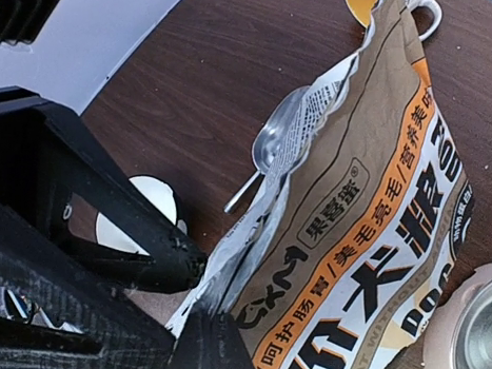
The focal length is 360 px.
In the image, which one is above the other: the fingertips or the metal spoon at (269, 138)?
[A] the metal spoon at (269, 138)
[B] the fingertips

A

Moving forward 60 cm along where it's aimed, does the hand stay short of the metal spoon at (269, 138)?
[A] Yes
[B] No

B

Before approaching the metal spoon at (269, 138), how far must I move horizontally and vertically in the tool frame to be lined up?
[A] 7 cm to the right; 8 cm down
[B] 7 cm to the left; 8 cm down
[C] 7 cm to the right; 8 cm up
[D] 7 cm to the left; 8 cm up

A

